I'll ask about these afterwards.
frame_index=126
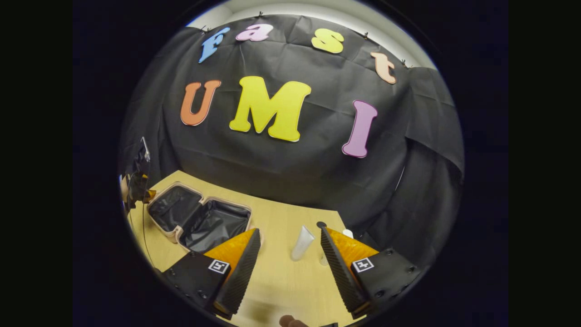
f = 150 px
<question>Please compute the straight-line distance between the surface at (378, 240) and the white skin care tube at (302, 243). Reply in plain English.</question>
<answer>The direct distance between the surface at (378, 240) and the white skin care tube at (302, 243) works out to 84.5 centimetres.</answer>
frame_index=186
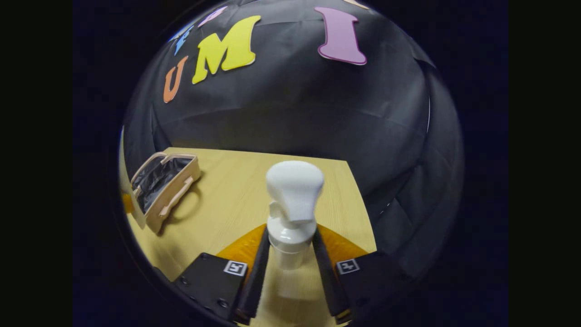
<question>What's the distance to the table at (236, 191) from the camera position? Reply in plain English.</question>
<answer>In this image, the depth of the table at (236, 191) is roughly 39.4 centimetres.</answer>
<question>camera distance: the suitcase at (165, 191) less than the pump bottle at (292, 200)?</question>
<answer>No</answer>
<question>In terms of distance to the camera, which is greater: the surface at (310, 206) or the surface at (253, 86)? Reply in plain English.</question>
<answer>Between the surface at (310, 206) and the surface at (253, 86), the one lying at greater depth is the surface at (253, 86).</answer>
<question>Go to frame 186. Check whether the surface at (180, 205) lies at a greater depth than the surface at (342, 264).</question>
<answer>Yes</answer>
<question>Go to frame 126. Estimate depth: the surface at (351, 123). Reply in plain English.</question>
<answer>In camera coordinates, the surface at (351, 123) has a depth of 65.4 centimetres.</answer>
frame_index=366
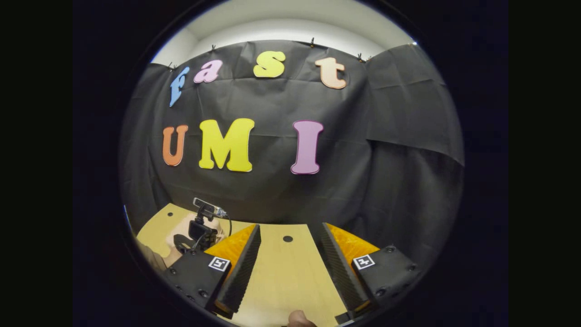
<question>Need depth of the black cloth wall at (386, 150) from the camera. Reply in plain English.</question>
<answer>Along the camera's viewing axis, the black cloth wall at (386, 150) is 75.0 centimetres out.</answer>
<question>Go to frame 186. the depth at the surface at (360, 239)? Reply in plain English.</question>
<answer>Relative to the camera, the surface at (360, 239) sits at a depth of 27.3 centimetres.</answer>
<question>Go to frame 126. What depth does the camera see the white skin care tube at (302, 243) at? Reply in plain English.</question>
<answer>The distance from the camera to the white skin care tube at (302, 243) is 41.8 centimetres.</answer>
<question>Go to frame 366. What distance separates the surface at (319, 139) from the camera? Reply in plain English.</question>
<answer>The camera depth at the surface at (319, 139) is 78.6 centimetres.</answer>
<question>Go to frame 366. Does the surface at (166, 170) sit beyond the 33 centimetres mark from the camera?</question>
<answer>Yes</answer>
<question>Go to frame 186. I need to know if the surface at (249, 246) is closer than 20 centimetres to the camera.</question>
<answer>Yes</answer>
